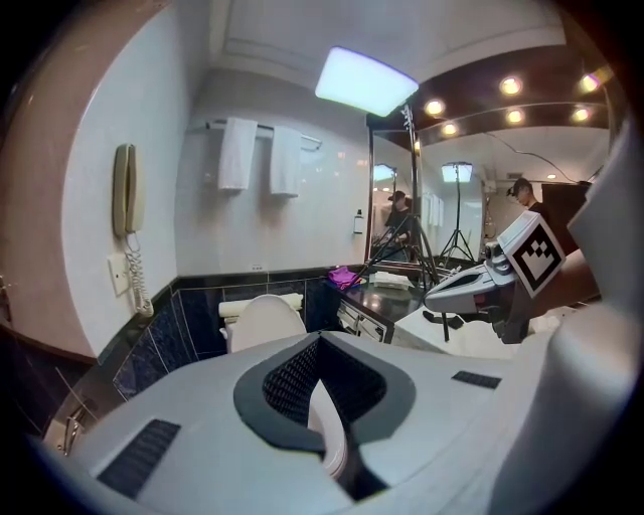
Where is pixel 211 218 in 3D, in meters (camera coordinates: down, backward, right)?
(-0.174, -0.618, -0.496)

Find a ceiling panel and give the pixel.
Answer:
(366, 80)

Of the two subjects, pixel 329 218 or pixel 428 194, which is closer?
pixel 329 218

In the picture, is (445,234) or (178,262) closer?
(178,262)

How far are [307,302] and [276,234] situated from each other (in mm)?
458

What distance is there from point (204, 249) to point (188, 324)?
416mm

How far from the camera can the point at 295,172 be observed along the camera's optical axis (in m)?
0.672

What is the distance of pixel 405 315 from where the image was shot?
564mm

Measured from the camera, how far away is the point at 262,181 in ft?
2.284

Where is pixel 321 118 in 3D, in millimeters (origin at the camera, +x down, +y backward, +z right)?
(-871, -768, 21)

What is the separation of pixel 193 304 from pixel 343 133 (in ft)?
4.451

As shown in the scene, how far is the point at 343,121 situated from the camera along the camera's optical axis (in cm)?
84.0

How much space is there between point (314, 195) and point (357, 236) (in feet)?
1.366

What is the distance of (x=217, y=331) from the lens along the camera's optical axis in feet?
2.298

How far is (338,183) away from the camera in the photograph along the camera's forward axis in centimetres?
90.2

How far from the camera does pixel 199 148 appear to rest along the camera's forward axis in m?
0.520

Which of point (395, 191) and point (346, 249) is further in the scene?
point (395, 191)

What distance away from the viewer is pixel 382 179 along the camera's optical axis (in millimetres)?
1081
